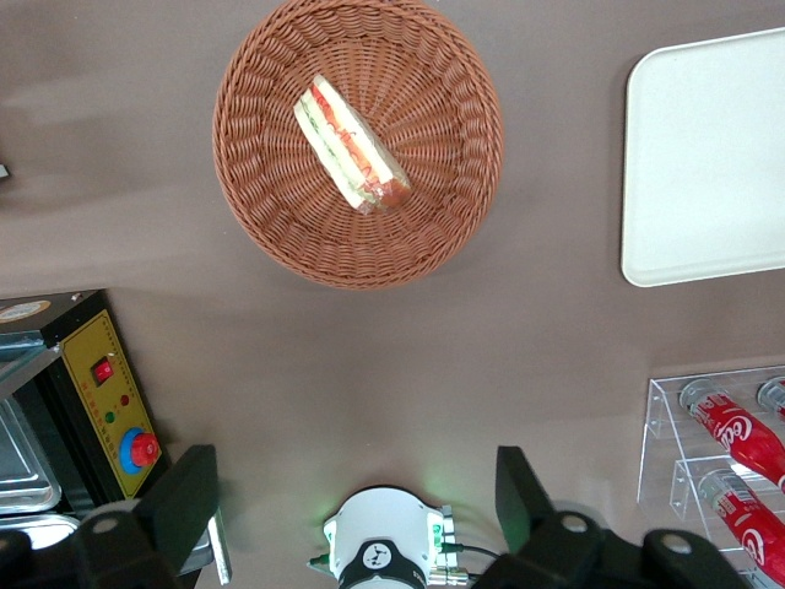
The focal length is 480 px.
[request] Out of reach or not: with a 500 millimeters straight-line reach from the fingertips, is the sandwich at pixel x=350, y=146 out of reach? Format: JSON
[reply] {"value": false}
[request] what vertical direction in the picture gets the gripper away from the round reddish-brown wicker basket at pixel x=264, y=184, down or up? Format: JSON
[reply] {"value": "down"}
[request] With the gripper held still, would the round reddish-brown wicker basket at pixel x=264, y=184 need to move right to line up with it? Format: JSON
[reply] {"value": true}
[request] After a forward step of 500 millimeters, would the gripper's fingertips sit short of the round reddish-brown wicker basket at pixel x=264, y=184? Format: JSON
[reply] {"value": false}
